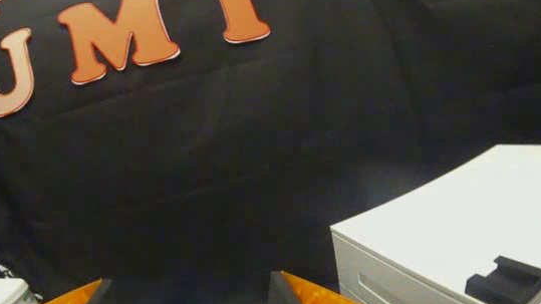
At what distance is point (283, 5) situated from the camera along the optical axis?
1026 millimetres

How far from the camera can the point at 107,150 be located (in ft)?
3.101

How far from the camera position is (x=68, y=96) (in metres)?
0.897

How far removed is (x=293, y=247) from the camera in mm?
1131

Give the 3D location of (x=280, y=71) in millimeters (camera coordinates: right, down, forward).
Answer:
(41, -296, 1040)

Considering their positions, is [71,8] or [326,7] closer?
[71,8]

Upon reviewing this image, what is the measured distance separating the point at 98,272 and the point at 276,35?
3.754 ft

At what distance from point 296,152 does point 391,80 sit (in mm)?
477

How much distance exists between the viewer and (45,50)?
33.61 inches

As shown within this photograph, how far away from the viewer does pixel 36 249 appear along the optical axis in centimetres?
96.4

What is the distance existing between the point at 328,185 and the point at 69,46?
3.359 feet

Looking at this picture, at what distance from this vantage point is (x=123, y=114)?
938 millimetres

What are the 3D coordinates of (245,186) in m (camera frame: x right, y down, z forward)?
(-0.079, 0.126, 1.054)

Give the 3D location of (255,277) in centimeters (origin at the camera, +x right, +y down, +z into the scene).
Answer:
(-3.5, 52.1, 112.0)

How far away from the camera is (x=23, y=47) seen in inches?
32.50

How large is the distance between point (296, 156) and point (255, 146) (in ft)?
0.471

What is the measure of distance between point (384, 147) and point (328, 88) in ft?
1.051

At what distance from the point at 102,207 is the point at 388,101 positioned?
1084 mm

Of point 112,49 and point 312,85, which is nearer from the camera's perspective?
point 112,49

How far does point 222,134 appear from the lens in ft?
3.326

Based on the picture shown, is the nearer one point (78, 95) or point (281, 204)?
point (78, 95)
